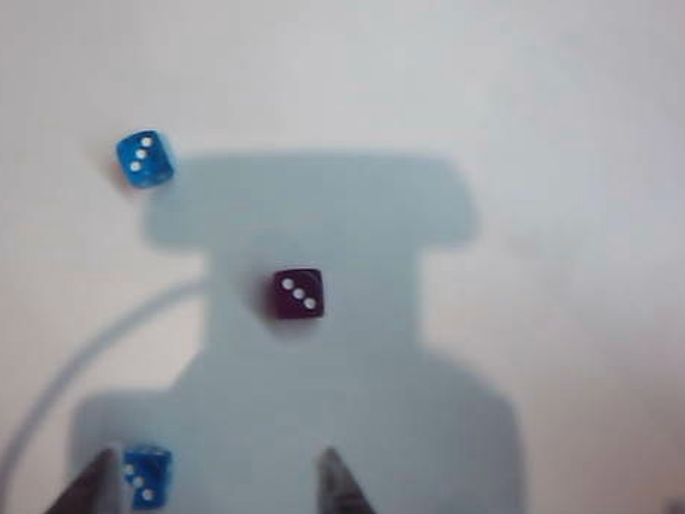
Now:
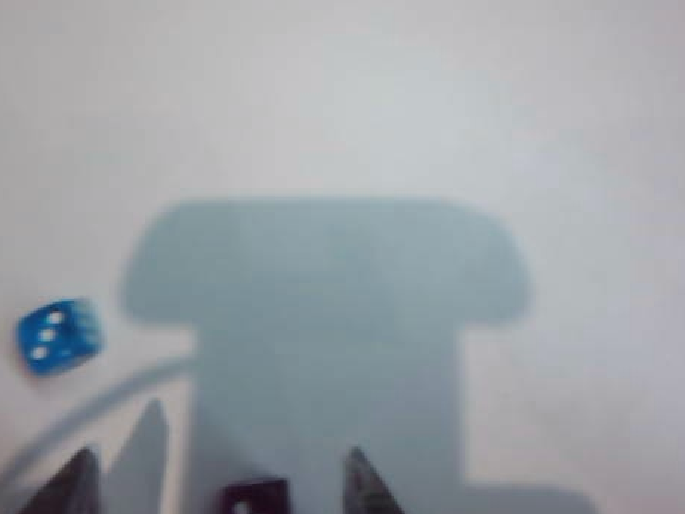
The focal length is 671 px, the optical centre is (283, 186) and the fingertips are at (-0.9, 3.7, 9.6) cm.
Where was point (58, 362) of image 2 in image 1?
[146, 179]
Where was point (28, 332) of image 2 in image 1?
[126, 150]
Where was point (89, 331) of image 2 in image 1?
[169, 156]
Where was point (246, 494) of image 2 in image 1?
[290, 274]
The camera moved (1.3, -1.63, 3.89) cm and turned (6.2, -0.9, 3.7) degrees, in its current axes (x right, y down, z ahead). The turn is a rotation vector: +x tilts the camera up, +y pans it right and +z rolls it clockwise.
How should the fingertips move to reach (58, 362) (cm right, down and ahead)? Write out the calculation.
Match in image 1: (146, 179)
Lens distortion: small
Without the rotation = (146, 179) rotated by (-6.2, 0.9, -3.7) degrees = (158, 260)
Shift in y = 260 − 362 = -102 px
Pixels from centre = 260 − 186 = 74 px
Depth = (focal length × move down − pixels from centre × move ahead) / shift = (671 × (-1.63) − 74 × 3.89) / (-102) = (-1093.73 − 287.86) / (-102) = -1381.59 / (-102) = 13.5 cm
Right of the camera = (x − centre x) × depth / focal length = (58 − 283) × 13.5 / 671 = -4.5 cm
Down from the camera = (y − centre y) × depth / focal length = (362 − 186) × 13.5 / 671 = 3.5 cm
Offset = (right, down, depth) − fingertips = (-4.5, 3.5, 13.5) − (-0.9, 3.7, 9.6) = (-3.6, -0.2, 3.9) cm
Between the fingers? no
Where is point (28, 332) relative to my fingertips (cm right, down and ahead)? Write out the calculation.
Match in image 1: (126, 150)
Lens distortion: small
Without the rotation = (126, 150) rotated by (-6.2, 0.9, -3.7) degrees = (137, 232)
Shift in x = 137 − 28 = 109 px
Pixels from centre = 137 − 283 = -146 px
Depth = (focal length × move right − pixels from centre × move ahead) / shift = (671 × 1.3 − (-146) × 3.89) / 109 = (872.3 − (-567.94)) / 109 = 1440.24 / 109 = 13.2 cm
Right of the camera = (x − centre x) × depth / focal length = (28 − 283) × 13.2 / 671 = -5.0 cm
Down from the camera = (y − centre y) × depth / focal length = (332 − 186) × 13.2 / 671 = 2.9 cm
Offset = (right, down, depth) − fingertips = (-5.0, 2.9, 13.2) − (-0.9, 3.7, 9.6) = (-4.1, -0.8, 3.6) cm
Between the fingers? no
